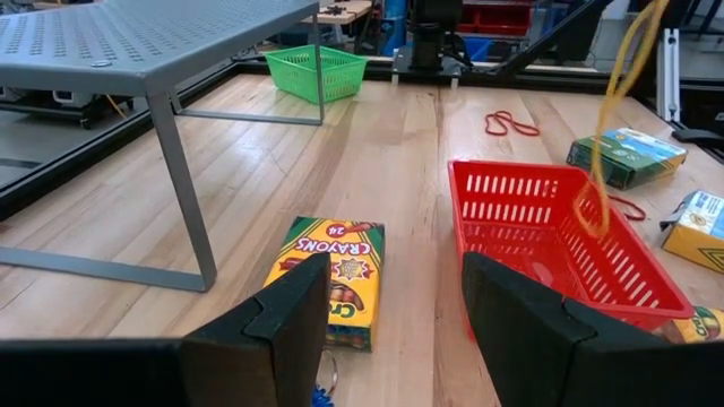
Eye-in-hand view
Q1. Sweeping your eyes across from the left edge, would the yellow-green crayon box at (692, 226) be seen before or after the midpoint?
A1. after

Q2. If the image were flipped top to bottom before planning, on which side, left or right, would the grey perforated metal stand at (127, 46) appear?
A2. left

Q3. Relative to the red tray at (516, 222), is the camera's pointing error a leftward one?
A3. yes

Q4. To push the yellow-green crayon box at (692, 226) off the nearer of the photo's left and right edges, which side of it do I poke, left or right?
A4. left

